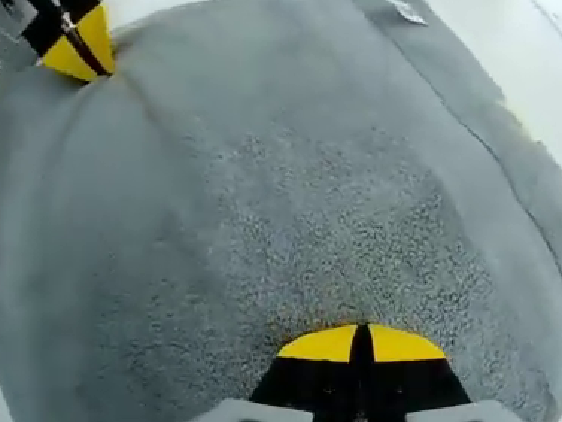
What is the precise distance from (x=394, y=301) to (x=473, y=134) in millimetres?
111

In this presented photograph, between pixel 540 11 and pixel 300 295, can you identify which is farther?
pixel 540 11

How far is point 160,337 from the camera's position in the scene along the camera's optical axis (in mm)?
119

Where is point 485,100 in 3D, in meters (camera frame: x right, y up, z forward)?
(0.133, 0.074, 0.168)

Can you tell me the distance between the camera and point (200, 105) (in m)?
0.161

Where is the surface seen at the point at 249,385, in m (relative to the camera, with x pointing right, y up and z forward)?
(-0.016, -0.069, 0.112)

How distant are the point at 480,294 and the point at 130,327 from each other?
0.511ft

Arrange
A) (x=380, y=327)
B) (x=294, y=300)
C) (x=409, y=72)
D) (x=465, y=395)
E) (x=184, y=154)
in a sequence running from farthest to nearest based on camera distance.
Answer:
(x=409, y=72) → (x=184, y=154) → (x=294, y=300) → (x=380, y=327) → (x=465, y=395)

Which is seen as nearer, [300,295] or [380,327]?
[380,327]

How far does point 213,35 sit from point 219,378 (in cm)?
19.6

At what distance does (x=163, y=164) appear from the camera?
0.485ft

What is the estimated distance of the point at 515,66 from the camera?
0.186 meters

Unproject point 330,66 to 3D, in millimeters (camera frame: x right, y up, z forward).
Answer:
(27, 86, 173)

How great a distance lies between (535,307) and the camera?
11.2cm

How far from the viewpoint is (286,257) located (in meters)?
0.131

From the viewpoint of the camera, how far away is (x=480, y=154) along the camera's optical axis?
0.149 metres

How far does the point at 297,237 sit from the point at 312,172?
32 millimetres

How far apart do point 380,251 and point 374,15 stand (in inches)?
7.13

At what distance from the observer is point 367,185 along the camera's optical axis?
0.466 ft

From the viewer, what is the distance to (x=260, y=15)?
0.635ft

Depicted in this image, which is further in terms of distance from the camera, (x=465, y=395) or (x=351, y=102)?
(x=351, y=102)

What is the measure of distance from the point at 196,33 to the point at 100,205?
12.8cm

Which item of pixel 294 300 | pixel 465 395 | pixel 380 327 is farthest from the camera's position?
pixel 294 300
